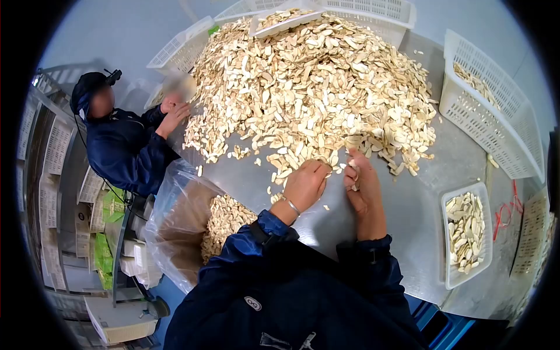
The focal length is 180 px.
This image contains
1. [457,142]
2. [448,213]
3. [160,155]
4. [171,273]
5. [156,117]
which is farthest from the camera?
[156,117]

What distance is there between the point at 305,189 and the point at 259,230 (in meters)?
0.130

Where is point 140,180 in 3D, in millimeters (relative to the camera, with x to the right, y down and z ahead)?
(-613, 33, 541)

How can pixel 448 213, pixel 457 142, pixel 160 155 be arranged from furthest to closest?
pixel 160 155
pixel 457 142
pixel 448 213

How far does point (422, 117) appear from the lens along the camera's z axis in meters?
0.383

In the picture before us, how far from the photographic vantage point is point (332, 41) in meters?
0.356

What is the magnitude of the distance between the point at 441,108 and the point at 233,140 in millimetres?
712

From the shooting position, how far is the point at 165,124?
0.593 m

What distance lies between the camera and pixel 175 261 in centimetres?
68.5

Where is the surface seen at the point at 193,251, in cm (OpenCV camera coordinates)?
(-54.4, 44.4, 83.4)

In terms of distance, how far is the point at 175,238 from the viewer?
710 millimetres

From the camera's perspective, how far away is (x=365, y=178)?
1.087 feet

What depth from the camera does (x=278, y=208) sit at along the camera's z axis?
1.224 feet

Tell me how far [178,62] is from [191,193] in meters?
0.835

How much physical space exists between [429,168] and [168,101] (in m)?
1.121

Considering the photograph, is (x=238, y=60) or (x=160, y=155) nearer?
(x=238, y=60)

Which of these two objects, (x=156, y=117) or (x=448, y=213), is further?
(x=156, y=117)

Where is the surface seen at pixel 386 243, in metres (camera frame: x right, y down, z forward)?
(0.193, 0.140, 0.298)

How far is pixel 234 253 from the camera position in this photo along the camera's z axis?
1.094 feet

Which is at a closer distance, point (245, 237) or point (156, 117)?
point (245, 237)

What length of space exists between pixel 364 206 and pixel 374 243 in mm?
79

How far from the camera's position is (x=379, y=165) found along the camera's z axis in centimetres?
43.1

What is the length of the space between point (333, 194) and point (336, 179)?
3.8cm
